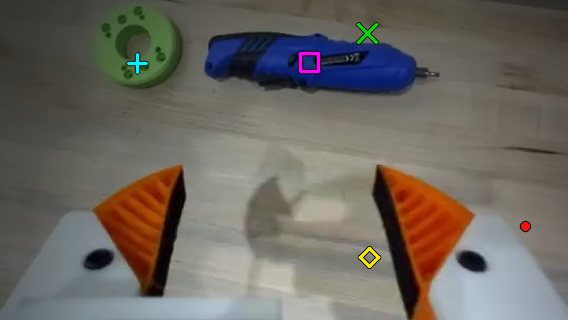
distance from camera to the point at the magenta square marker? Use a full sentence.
The point at the magenta square marker has a depth from the camera of 364 millimeters.
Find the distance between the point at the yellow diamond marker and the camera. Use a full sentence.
The point at the yellow diamond marker lies at roughly 387 millimeters from the camera.
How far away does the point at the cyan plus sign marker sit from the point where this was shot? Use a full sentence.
From the viewpoint of this photo, the point at the cyan plus sign marker is 397 millimeters away.
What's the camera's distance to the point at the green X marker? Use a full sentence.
The point at the green X marker is at a depth of 404 millimeters.
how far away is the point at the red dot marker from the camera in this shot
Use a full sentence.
Along the camera's viewing axis, the point at the red dot marker is 380 millimeters out.
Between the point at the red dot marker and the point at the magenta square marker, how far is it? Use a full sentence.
From the point at the magenta square marker to the point at the red dot marker it is 261 millimeters.
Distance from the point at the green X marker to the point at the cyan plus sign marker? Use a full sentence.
A string stretched from the point at the cyan plus sign marker to the point at the green X marker would measure 241 millimeters.
